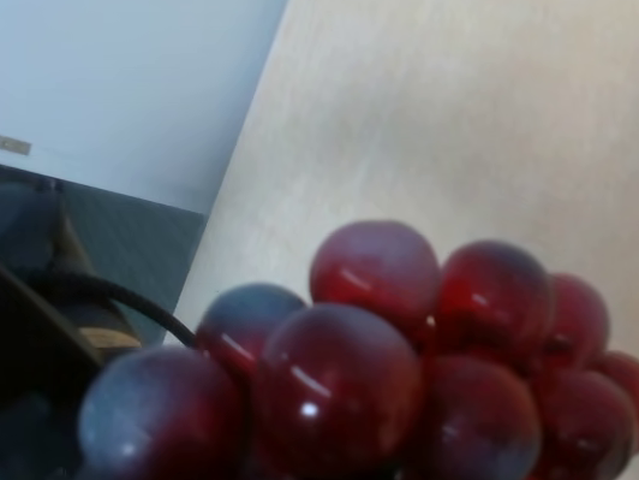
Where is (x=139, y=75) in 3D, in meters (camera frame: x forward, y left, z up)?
(0.732, 0.174, 0.159)

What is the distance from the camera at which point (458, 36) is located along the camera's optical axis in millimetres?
487

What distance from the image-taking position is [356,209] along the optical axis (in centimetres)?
56.1

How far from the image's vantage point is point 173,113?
768mm

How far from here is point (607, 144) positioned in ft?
1.213

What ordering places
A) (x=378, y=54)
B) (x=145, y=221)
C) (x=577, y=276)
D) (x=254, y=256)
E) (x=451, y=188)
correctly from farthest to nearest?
1. (x=145, y=221)
2. (x=254, y=256)
3. (x=378, y=54)
4. (x=451, y=188)
5. (x=577, y=276)

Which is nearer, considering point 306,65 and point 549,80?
point 549,80

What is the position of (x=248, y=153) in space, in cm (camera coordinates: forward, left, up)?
(75.6, 7.3, 8.8)

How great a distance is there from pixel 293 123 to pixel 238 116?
0.142m

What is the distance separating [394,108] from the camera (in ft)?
1.768

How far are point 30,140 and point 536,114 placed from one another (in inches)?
19.65

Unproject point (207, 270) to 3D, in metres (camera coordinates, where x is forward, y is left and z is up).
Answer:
(0.804, 0.122, -0.033)

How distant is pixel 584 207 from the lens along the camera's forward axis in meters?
0.375

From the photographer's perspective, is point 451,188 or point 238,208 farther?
point 238,208

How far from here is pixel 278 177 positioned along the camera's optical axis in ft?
2.254

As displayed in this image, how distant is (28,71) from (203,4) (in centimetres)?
17.3

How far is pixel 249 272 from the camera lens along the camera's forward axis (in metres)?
0.707

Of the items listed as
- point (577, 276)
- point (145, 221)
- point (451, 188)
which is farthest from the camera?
point (145, 221)

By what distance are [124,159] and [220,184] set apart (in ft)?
0.371

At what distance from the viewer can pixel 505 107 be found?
1.437 feet

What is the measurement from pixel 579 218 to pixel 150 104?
49.7 cm

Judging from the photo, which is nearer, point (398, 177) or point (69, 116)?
point (398, 177)

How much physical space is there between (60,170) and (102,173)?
41 millimetres
